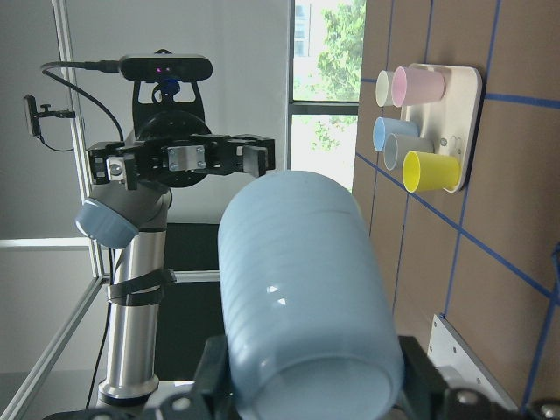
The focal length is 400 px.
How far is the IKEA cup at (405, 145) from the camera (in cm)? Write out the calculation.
Physical size ≈ 9.0 cm
Edges: (383, 156), (422, 137)
Size in the image = √((422 - 383)² + (156 - 137)²) = 43 px
Depth = focal length × physical size / size in the image = 400 × 9.0 / 43 = 83.7 cm
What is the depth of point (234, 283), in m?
0.147
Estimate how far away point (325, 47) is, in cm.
246.1
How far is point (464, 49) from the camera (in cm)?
72.0
